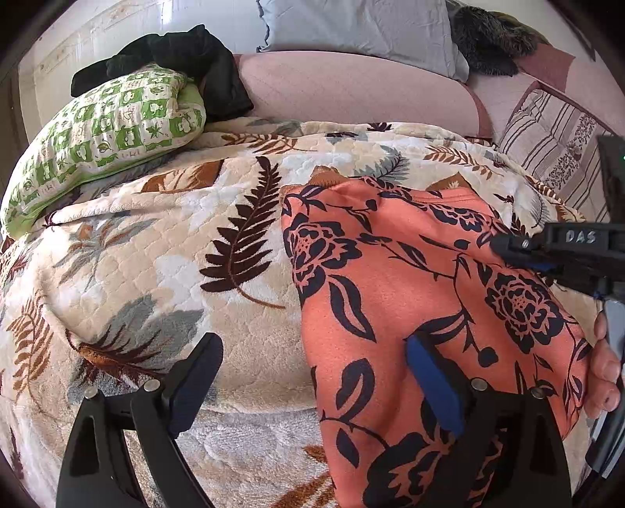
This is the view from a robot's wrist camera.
Quick one: depth of pixel (180, 247)? Roughly is fine.
21cm
Kindly provide the distance between the pink cushion at (351, 90) and the blanket at (156, 242). Roughly is fine.
48cm
What distance separates the blanket at (156, 242) from the camera? Roughly is fine.
22cm
Identify whichever of pixel (359, 249) and the pink cushion at (351, 90) lies farther from the camera.
the pink cushion at (351, 90)
What's the z-distance of pixel (290, 294) from the camera? Roughly is fine.
18cm
I'd like the distance from the camera to the orange floral cloth at (422, 281). Roughly is fine.
12cm
closer one? pixel (138, 116) / pixel (434, 127)
pixel (138, 116)
